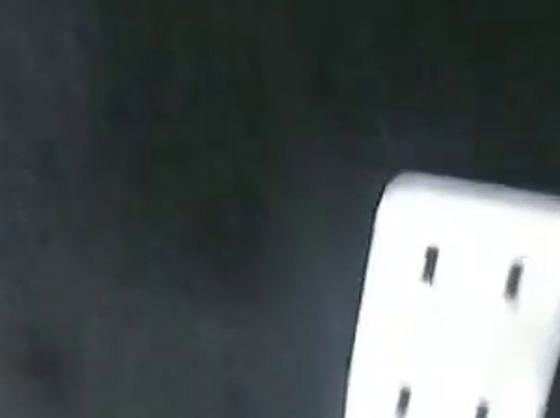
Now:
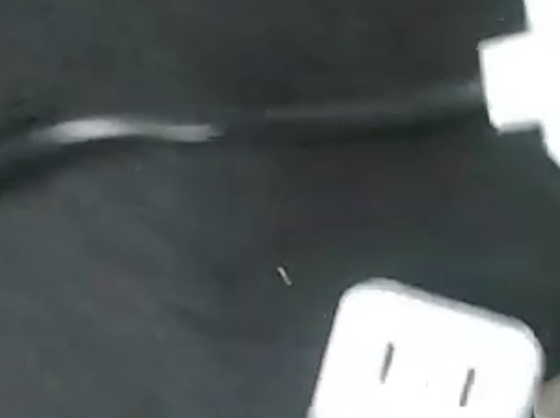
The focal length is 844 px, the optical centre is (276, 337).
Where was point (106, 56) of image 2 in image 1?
out of view
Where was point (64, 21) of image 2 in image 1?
out of view
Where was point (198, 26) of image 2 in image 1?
out of view
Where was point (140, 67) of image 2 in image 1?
out of view
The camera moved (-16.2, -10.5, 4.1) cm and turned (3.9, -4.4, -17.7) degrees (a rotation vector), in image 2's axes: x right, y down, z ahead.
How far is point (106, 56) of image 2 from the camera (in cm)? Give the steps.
In image 1: out of view, so can't triangulate
Depth ≈ 14.3 cm
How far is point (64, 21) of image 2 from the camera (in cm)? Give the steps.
In image 1: out of view, so can't triangulate
Depth ≈ 14.4 cm
